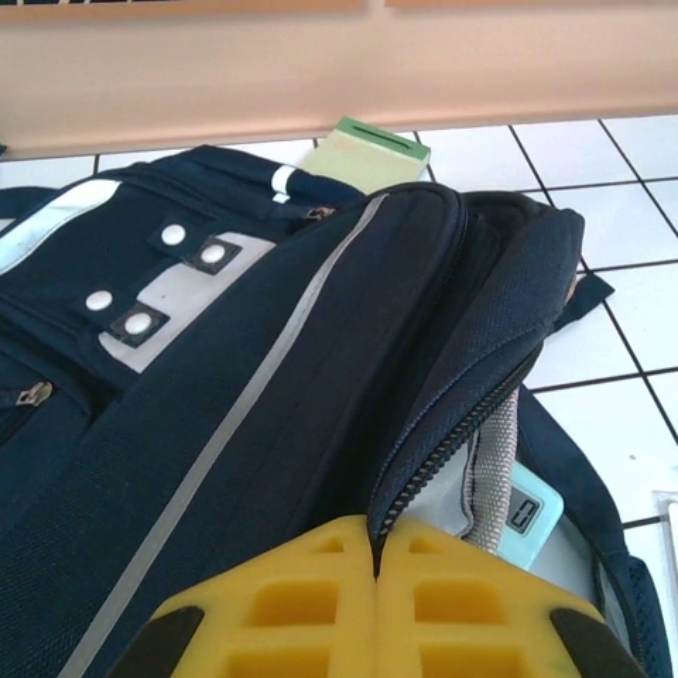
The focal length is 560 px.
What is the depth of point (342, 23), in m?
0.488
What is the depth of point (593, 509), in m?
0.307
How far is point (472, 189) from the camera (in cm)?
51.0
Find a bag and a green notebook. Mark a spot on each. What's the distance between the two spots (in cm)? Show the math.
Bag: at (194, 276), depth ≈ 36.4 cm
Green notebook: at (369, 158), depth ≈ 50.1 cm
Gap across the image ≈ 16.7 cm
Depth gap = 50.1 − 36.4 = 13.7 cm
Distance = √(gap across the image² + depth gap²) = √(16.7² + 13.7²) = 21.6 cm
